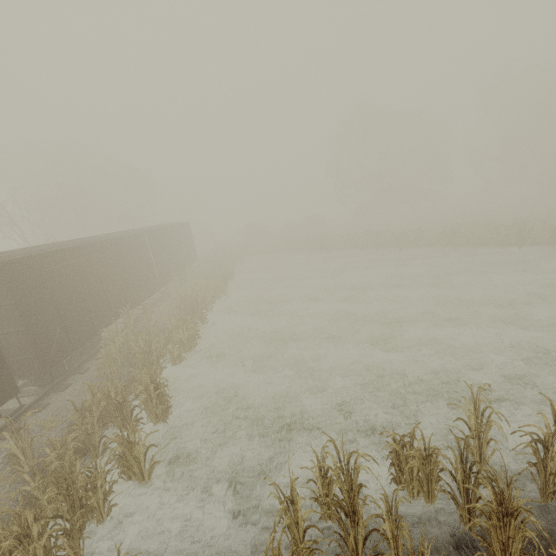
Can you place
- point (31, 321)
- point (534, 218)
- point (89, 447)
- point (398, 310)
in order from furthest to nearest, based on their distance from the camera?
1. point (534, 218)
2. point (398, 310)
3. point (31, 321)
4. point (89, 447)

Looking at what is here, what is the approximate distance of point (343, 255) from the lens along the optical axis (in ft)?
89.4

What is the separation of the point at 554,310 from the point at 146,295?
1965cm

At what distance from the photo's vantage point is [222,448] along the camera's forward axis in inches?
298

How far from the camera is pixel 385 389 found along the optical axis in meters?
8.84

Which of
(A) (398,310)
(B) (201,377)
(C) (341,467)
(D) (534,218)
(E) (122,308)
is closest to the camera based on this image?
(C) (341,467)

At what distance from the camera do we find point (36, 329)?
28.8 feet

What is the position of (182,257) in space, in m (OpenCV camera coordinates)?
(-7.77, -1.65, 22.50)

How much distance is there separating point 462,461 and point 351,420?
140 inches

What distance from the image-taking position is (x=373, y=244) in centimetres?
2892

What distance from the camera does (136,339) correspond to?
1194 cm

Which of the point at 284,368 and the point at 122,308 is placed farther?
the point at 122,308

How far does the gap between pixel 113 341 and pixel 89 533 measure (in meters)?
6.61

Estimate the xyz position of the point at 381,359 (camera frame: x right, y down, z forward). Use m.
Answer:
(3.94, 3.08, 10.55)

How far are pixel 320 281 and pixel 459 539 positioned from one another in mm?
16770

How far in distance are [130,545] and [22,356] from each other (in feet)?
21.8

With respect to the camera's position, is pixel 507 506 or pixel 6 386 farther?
pixel 6 386

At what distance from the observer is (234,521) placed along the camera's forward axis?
18.4ft

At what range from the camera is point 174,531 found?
5.65 metres

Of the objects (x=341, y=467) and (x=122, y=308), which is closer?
(x=341, y=467)

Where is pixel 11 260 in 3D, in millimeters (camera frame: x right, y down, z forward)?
(-7939, -531, 8289)
